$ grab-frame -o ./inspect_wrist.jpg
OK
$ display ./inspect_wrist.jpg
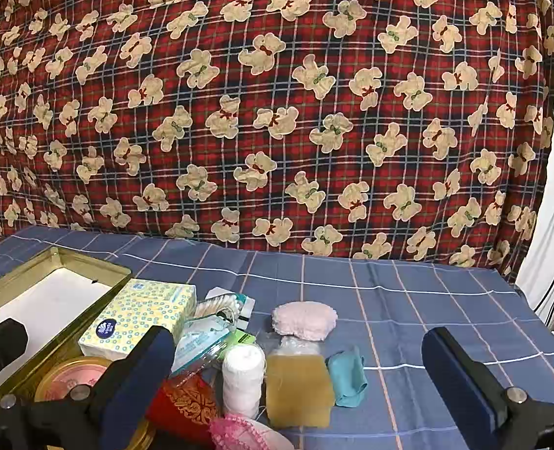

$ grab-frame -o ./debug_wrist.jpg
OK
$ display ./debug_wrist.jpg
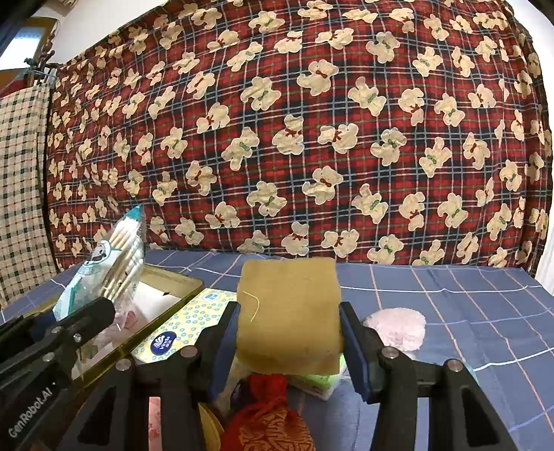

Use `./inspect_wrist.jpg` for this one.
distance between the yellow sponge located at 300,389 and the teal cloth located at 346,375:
6 cm
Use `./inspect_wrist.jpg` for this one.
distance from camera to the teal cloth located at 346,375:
26 cm
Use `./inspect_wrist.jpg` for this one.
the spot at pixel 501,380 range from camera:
26 cm
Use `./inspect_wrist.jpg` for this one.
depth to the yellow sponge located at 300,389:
23 cm
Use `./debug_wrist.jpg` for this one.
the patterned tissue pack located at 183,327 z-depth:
18 cm
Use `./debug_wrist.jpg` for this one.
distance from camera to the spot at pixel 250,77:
38 cm
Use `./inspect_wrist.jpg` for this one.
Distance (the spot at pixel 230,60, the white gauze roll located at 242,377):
46 cm
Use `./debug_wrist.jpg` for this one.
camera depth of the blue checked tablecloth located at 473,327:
21 cm
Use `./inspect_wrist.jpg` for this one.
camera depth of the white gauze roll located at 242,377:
20 cm
